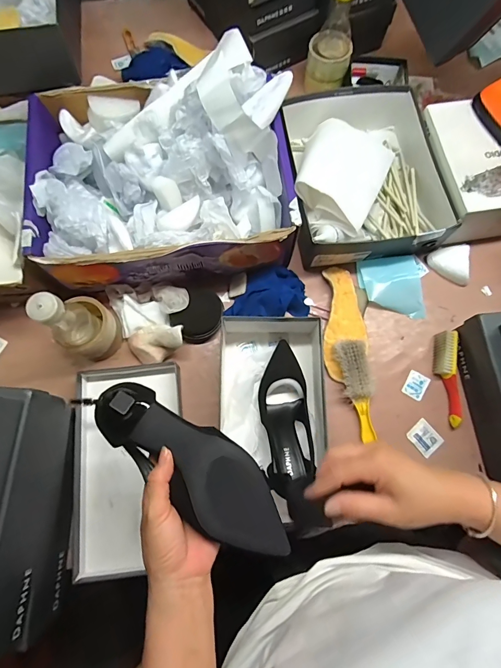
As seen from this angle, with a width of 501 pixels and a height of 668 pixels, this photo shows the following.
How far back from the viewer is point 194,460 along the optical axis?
0.33 metres

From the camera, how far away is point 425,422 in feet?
1.97

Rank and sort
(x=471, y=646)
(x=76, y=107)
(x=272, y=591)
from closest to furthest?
(x=471, y=646)
(x=272, y=591)
(x=76, y=107)

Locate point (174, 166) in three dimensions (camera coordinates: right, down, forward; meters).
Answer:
(-0.121, -0.266, 0.575)

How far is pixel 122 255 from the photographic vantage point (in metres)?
0.53

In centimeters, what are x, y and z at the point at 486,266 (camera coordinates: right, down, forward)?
(43.1, -12.3, 66.1)

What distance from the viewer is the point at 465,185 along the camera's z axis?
0.60 metres

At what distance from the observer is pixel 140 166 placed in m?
0.58

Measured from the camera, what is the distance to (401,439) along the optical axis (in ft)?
1.96

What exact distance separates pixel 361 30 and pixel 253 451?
2.867 feet

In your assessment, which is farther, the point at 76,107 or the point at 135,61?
the point at 135,61

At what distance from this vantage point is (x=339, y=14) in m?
0.66

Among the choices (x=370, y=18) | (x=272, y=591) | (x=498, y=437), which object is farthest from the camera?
(x=370, y=18)

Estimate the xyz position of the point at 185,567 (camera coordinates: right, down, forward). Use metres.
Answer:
(-0.057, 0.204, 0.317)

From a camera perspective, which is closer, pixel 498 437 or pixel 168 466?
pixel 168 466

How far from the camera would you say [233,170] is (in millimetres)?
569

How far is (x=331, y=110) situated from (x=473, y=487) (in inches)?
27.31

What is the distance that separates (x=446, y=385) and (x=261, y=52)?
74.5 centimetres

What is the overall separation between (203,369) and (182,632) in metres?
0.38

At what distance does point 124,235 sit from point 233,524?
0.42 m

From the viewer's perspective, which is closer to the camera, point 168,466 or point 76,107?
point 168,466

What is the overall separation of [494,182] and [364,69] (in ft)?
1.25

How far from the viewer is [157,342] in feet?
1.96
